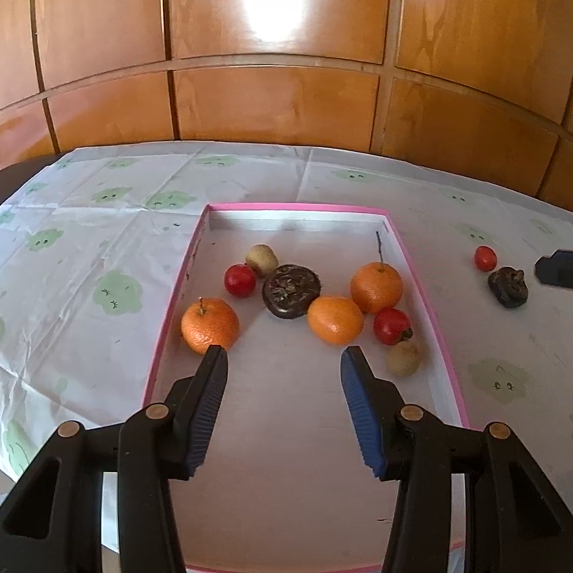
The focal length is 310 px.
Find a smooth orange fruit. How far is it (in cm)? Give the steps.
Pixel: (333, 319)
Endpoints: (307, 319), (363, 322)
Span in the image = √((363 − 307)² + (322 − 319)²) = 56 px
Physical span ≈ 3.9 cm
Distance from the camera = focal length × physical span / span in the image = 310 × 3.9 / 56 = 21.6 cm
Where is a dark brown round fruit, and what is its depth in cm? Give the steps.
Pixel: (291, 287)
Endpoints: (273, 313), (306, 268)
Span in the image = √((306 − 273)² + (313 − 268)²) = 56 px
Physical span ≈ 4.3 cm
Distance from the camera = focal length × physical span / span in the image = 310 × 4.3 / 56 = 23.8 cm
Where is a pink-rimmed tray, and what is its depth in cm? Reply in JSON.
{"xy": [283, 492], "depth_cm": 14.2}
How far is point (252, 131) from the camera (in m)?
0.519
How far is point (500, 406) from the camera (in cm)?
17.7
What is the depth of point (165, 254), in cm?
29.0
